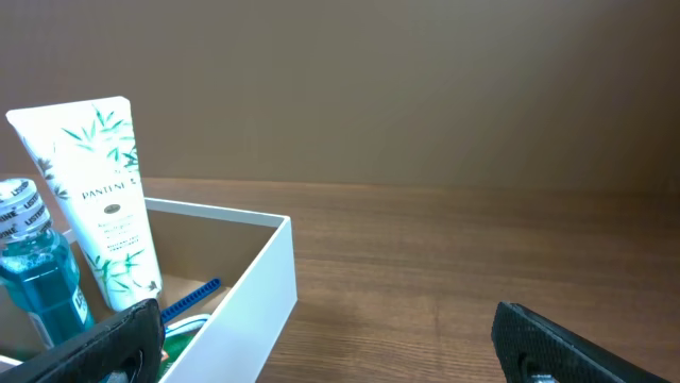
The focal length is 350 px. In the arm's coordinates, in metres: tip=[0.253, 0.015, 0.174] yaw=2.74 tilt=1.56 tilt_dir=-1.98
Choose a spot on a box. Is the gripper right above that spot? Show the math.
Box: pixel (227, 244)
Going straight down, the gripper lands: below the picture
Gap right in the picture ≈ -0.113 m
Gap up in the picture ≈ 0.226 m
Picture right, in the arm's axes = (cos(yaw), sin(yaw)) = (cos(2.74), sin(2.74)) = (-0.920, 0.391)
Picture up, in the arm's axes = (-sin(yaw), cos(yaw)) = (-0.391, -0.920)
Move = gap right × picture right + gap up × picture up = -0.113 × (-0.920, 0.391) + 0.226 × (-0.391, -0.920) = (0.016, -0.252) m
Target = tip + move = (0.253, 0.015) + (0.016, -0.252) = (0.269, -0.237) m
Distance to move = √(0.016² + (-0.252)²) = 0.253 m
Lined up (within 0.02 m)? 0.253 ≥ 0.02, so no
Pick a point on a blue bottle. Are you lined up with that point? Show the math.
Blue bottle: pixel (38, 267)
Going straight down, the gripper lands: below the picture
Gap right in the picture ≈ -0.186 m
Gap up in the picture ≈ 0.101 m
Picture right, in the arm's axes = (cos(yaw), sin(yaw)) = (cos(2.74), sin(2.74)) = (-0.920, 0.391)
Picture up, in the arm's axes = (-sin(yaw), cos(yaw)) = (-0.391, -0.920)
Move = gap right × picture right + gap up × picture up = -0.186 × (-0.920, 0.391) + 0.101 × (-0.391, -0.920) = (0.132, -0.166) m
Target = tip + move = (0.253, 0.015) + (0.132, -0.166) = (0.385, -0.151) m
Distance to move = √(0.132² + (-0.166)²) = 0.212 m
Lined up (within 0.02 m)? 0.212 ≥ 0.02, so no
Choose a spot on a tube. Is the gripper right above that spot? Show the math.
Tube: pixel (77, 134)
Going straight down, the gripper lands: below the picture
Gap right in the picture ≈ -0.198 m
Gap up in the picture ≈ 0.181 m
Picture right, in the arm's axes = (cos(yaw), sin(yaw)) = (cos(2.74), sin(2.74)) = (-0.920, 0.391)
Picture up, in the arm's axes = (-sin(yaw), cos(yaw)) = (-0.391, -0.920)
Move = gap right × picture right + gap up × picture up = -0.198 × (-0.920, 0.391) + 0.181 × (-0.391, -0.920) = (0.111, -0.244) m
Target = tip + move = (0.253, 0.015) + (0.111, -0.244) = (0.364, -0.229) m
Distance to move = √(0.111² + (-0.244)²) = 0.268 m
Lined up (within 0.02 m)? 0.268 ≥ 0.02, so no
